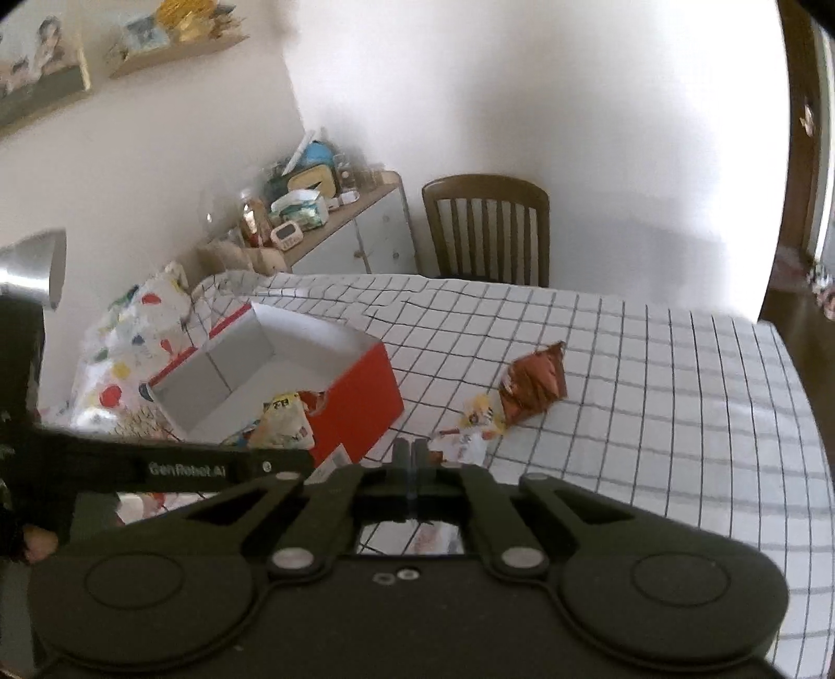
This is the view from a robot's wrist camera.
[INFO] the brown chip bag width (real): 7.2 cm
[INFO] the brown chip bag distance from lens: 38.0 cm
